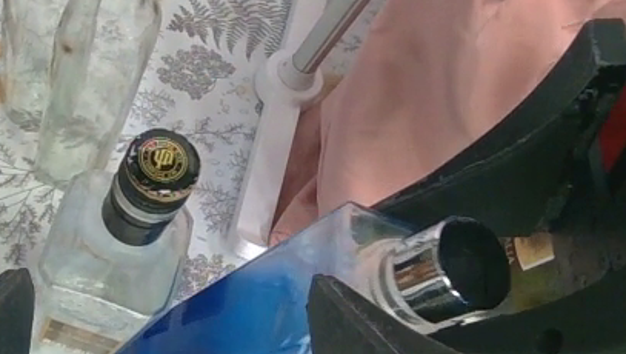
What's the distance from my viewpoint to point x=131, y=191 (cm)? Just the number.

23.5

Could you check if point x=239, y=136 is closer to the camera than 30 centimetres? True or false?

false

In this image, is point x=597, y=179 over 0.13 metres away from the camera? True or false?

true

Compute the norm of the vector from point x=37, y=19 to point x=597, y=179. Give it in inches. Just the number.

12.6

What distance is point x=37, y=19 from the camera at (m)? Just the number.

0.392

